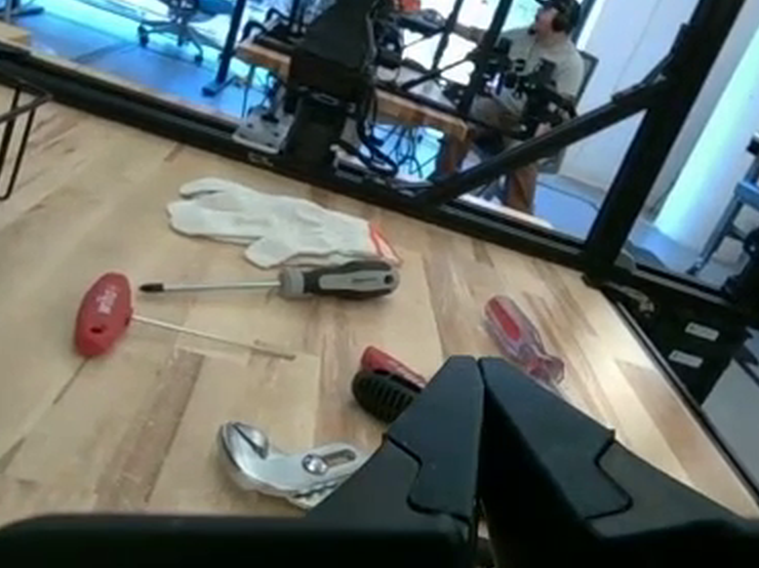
The direct distance between the grey-handled screwdriver seen at [355, 281] and the red handle seen at [105, 304] works out to 17.4 cm.
The true width of the red handle seen at [105, 304] is 2.4 cm.
The nearer to the camera, of the grey-handled screwdriver and the red handle seen at [105, 304], is the red handle.
